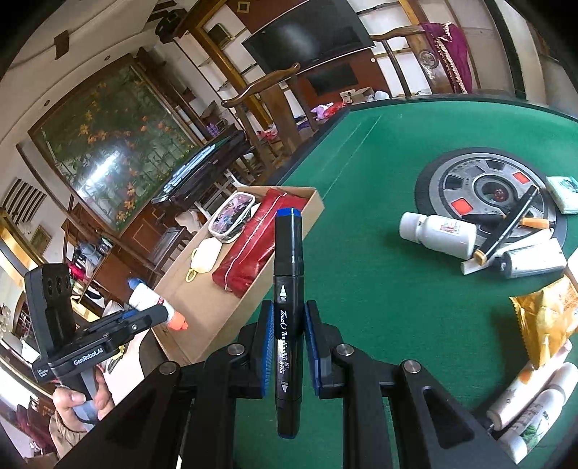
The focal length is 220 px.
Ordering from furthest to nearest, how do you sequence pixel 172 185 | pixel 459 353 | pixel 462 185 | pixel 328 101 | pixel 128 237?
pixel 128 237, pixel 328 101, pixel 172 185, pixel 462 185, pixel 459 353

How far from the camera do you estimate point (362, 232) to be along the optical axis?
0.26 meters

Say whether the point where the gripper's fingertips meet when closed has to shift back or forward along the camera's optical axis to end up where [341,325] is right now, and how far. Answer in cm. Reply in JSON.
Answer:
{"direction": "forward", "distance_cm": 6.8}

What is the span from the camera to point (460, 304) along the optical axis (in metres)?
0.14

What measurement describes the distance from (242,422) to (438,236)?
262 millimetres

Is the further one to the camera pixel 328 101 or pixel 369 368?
pixel 328 101

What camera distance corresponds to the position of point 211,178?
63.62 inches

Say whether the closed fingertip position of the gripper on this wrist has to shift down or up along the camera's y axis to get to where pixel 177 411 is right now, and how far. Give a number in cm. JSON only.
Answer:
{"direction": "down", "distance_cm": 1.8}

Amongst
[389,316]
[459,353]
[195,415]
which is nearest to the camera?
[195,415]

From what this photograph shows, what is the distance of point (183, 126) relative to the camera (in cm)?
267.2

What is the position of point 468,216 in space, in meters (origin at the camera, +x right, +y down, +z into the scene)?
(0.204, -0.037, 0.183)

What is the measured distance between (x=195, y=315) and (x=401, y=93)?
2377 millimetres

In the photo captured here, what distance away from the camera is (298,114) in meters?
2.40

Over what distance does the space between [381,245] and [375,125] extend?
374 millimetres

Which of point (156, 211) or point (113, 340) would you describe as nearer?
point (113, 340)

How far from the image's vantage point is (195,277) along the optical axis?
0.37 m

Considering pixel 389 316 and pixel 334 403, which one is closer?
pixel 334 403

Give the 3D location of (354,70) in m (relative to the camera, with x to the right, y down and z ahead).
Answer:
(0.668, -1.751, 1.562)

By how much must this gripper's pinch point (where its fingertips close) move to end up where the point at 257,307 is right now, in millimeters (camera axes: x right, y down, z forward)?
(-36, 35, 139)

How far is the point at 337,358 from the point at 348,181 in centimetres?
32.1

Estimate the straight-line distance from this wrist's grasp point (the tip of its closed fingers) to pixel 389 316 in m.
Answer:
0.11

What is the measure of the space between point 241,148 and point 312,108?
3.740 feet

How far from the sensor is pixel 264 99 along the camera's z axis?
2.498 ft

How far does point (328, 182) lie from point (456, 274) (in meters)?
0.27

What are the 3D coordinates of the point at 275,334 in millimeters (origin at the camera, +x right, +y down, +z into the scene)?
(-5, 45, 111)

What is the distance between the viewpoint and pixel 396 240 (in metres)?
0.22

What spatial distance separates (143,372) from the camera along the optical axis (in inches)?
11.50
